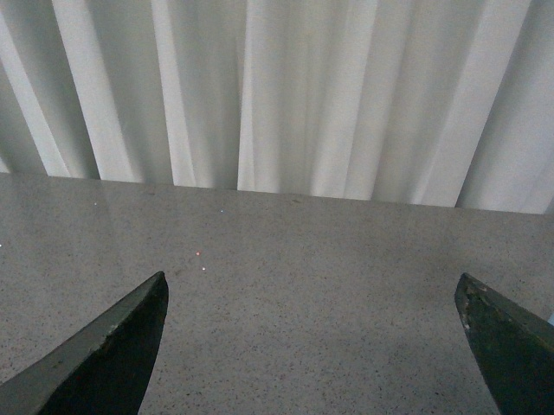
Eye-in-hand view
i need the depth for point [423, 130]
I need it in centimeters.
~61.4 cm.
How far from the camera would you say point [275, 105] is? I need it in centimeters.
~59.6 cm.
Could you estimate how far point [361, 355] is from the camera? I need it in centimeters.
~37.9 cm.
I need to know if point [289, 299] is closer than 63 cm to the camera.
Yes.
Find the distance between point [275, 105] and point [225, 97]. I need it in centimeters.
~9.8 cm.
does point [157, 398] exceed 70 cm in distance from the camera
No.
